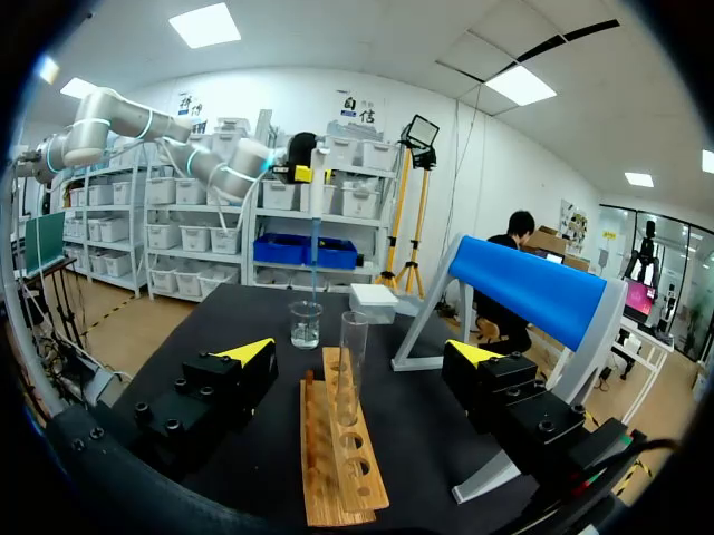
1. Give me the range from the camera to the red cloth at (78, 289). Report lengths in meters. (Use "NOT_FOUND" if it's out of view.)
NOT_FOUND
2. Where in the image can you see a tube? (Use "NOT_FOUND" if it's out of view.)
(354, 373)
